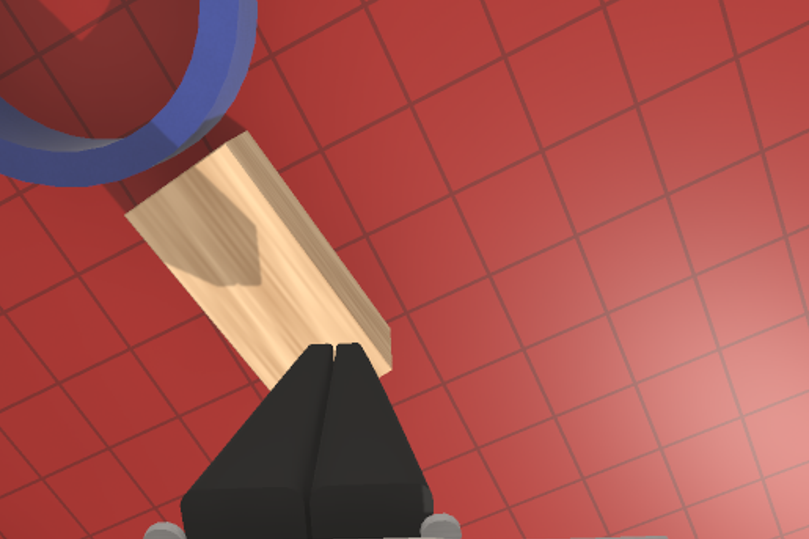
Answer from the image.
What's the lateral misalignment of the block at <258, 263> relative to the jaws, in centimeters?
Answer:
Left: 2.1 centimeters.
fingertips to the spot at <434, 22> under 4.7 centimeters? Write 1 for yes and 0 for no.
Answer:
0
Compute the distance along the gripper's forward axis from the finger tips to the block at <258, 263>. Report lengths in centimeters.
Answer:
2.7 centimeters.
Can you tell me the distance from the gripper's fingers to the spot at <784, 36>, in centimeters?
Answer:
15.3 centimeters.
